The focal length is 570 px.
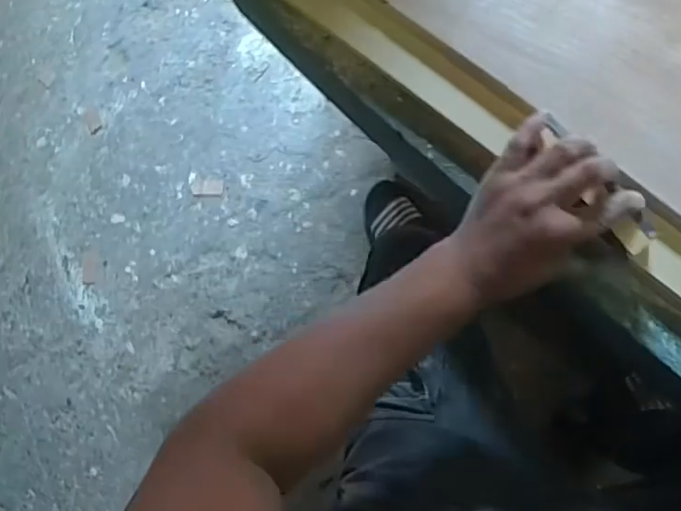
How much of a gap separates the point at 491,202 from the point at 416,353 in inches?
5.14

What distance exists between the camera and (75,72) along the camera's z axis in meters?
1.540

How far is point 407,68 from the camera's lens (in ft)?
1.715

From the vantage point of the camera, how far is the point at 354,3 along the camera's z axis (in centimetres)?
54.9

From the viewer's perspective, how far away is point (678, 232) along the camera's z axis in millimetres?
422

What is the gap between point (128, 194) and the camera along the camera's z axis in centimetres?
139.6

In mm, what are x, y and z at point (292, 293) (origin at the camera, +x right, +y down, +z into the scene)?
(-108, 84, 1245)

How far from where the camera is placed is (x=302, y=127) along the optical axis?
51.54 inches

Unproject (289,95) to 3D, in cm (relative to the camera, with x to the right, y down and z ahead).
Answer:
(-13.2, -37.1, 131.5)

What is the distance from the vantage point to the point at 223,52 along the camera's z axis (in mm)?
1416

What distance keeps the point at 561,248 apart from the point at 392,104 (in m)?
0.232

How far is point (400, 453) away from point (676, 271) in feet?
1.033

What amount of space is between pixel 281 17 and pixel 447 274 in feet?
1.259

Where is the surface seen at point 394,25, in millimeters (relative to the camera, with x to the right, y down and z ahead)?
(46, -225, 527)

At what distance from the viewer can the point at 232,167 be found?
52.52 inches

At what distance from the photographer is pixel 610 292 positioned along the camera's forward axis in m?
0.467
